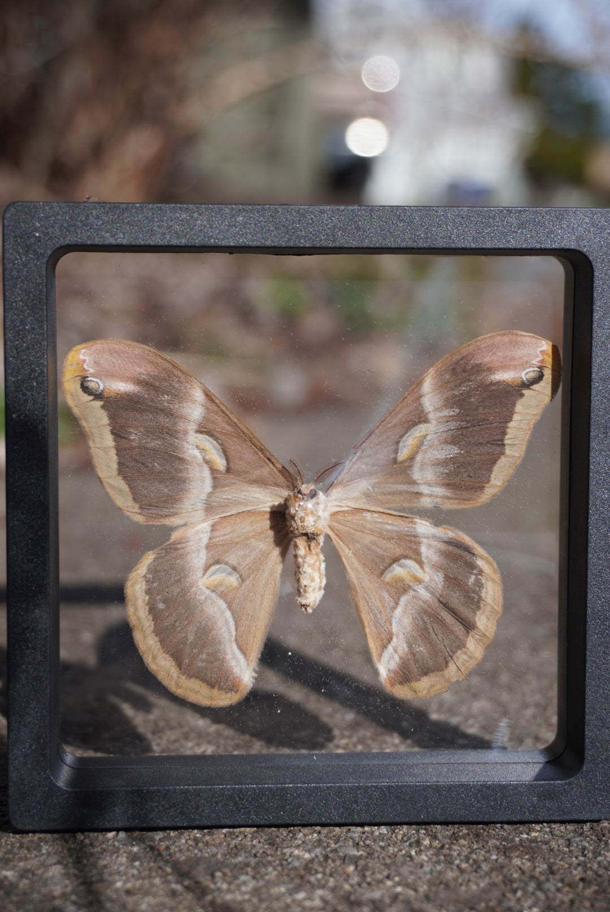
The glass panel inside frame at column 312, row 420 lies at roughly 28.0 cm from the camera.
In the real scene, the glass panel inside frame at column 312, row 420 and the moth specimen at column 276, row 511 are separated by 3.1 cm, point to point.
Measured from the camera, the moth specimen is 26.0 cm away.
